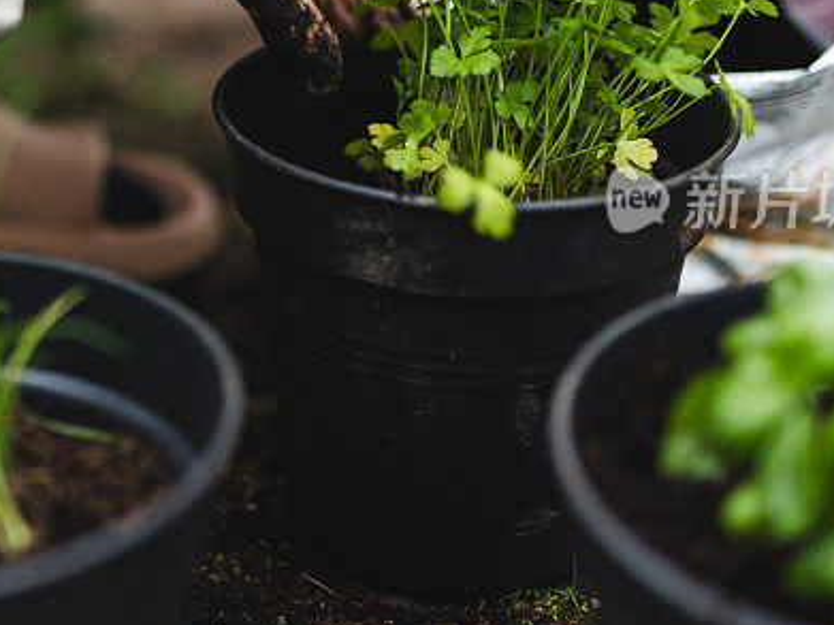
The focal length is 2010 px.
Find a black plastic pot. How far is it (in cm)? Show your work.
Position in the image: (431, 335)
Edges: (372, 67), (487, 591)
Apparent size = √((487 − 372)² + (591 − 67)²) = 536 px
True size ≈ 19.2 cm
Depth = focal length × true size / apparent size = 2010 × 19.2 / 536 = 72.0 cm
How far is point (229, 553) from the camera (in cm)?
77.5
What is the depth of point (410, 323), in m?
0.700
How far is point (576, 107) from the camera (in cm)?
69.9
